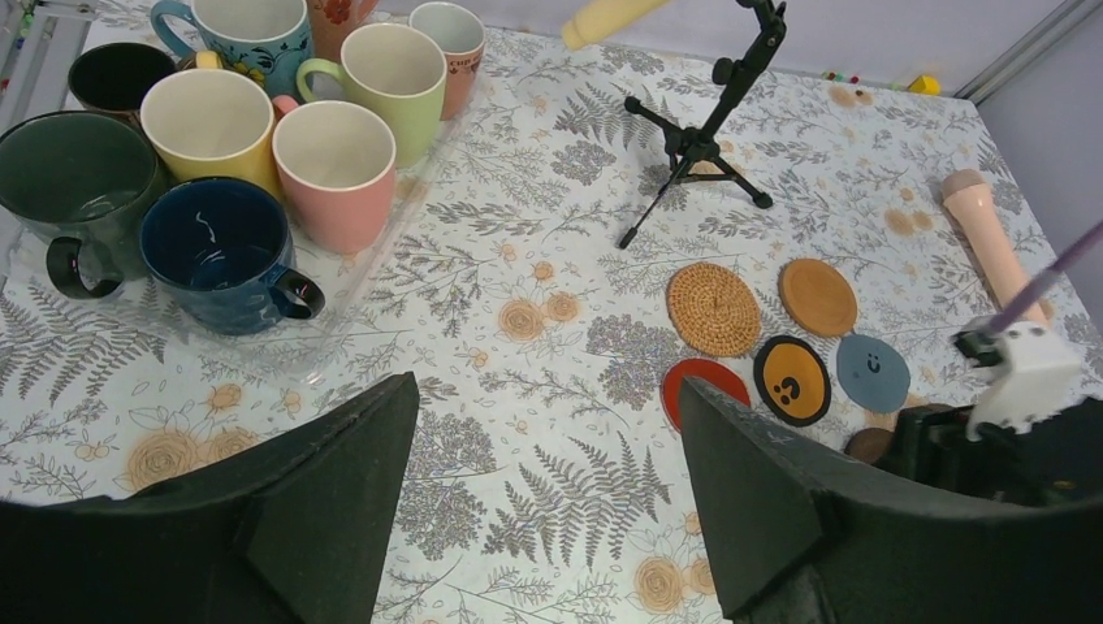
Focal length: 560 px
Prompt: From which side should air be blown at the grey-blue coaster at x=870, y=367 to move it toward the photo's middle, right or left?
Response: Right

Prompt: Would the grey-blue coaster at x=870, y=367 survive a crop that discards the right half of the image?
Response: No

